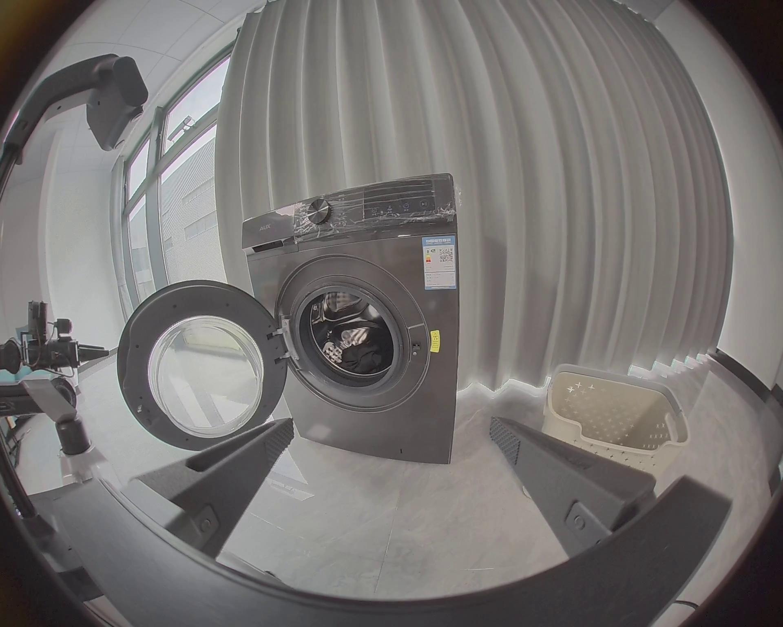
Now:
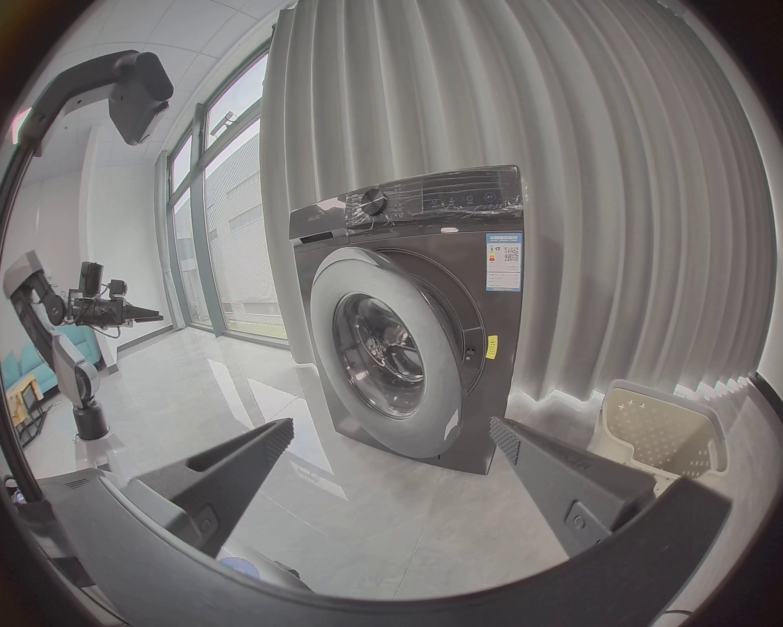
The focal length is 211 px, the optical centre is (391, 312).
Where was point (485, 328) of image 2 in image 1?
[427, 324]
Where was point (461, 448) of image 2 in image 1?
[422, 440]
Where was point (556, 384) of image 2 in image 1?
[510, 374]
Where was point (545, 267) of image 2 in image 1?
[490, 266]
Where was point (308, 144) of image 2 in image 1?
[263, 151]
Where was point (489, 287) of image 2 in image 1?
[428, 286]
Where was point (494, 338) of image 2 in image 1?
[436, 333]
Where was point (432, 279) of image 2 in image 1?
[375, 281]
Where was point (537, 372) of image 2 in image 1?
[490, 363]
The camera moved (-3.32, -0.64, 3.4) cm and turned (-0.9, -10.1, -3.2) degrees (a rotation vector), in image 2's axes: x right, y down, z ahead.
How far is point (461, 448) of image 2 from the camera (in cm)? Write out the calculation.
Same point in image 1: (422, 440)
Lens distortion: too large to triangulate
Depth by eye ≈ 52.5 cm
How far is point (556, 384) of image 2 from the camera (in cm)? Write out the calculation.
Same point in image 1: (510, 374)
Lens distortion: too large to triangulate
Depth by eye ≈ 81.5 cm
